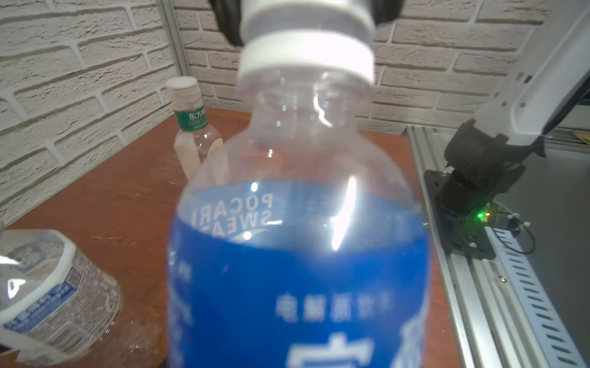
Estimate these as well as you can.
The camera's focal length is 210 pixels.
How far back from the lens is the spot at (490, 172)?
30.5 cm.

What depth would a depth sensor at the camera report for the spot at (46, 8)?
Close to 39.7 cm.

Can you estimate how far the spot at (46, 8) is from the spot at (96, 144)?
About 25.0 cm apart.

Can you tell how far the spot at (96, 144) is from the camera?
Somewhere near 50.8 cm.

camera to the spot at (94, 101) distance pls
Its depth is about 49.2 cm.

Report the depth value at the spot at (112, 88).
52.7 cm.

Depth of the spot at (482, 147) from the viewer?
About 29.9 cm.

